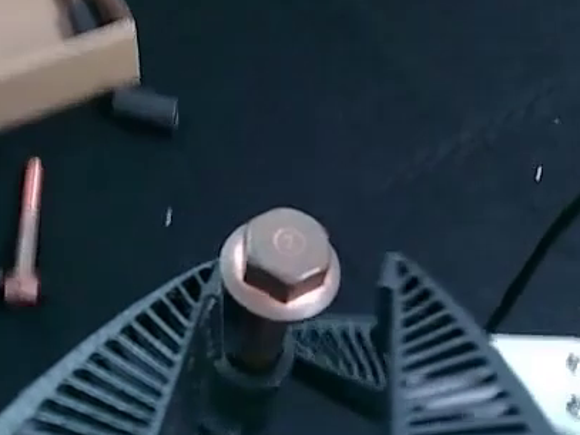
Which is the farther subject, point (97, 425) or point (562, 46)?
point (562, 46)

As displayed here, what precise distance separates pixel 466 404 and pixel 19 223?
0.295 meters

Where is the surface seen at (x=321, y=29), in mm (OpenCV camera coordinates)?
(21, -125, 424)

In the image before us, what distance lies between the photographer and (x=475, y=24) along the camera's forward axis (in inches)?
17.18

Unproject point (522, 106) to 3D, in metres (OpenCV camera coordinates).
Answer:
(0.145, -0.069, 0.400)

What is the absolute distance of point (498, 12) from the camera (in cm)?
44.5

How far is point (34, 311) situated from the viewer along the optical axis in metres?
0.312

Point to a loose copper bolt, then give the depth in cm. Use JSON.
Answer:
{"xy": [24, 228], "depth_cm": 33.0}

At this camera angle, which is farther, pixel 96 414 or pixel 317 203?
pixel 317 203

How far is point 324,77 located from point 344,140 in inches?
1.99

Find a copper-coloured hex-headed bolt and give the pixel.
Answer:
(280, 264)

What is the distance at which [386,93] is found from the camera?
39.9 cm

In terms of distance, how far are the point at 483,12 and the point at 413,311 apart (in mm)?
389

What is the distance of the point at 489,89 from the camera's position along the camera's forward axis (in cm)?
40.5

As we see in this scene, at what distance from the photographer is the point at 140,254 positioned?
331 millimetres

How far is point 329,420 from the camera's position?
0.978 ft

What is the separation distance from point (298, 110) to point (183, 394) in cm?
30.0

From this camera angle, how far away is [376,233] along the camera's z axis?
0.346 metres
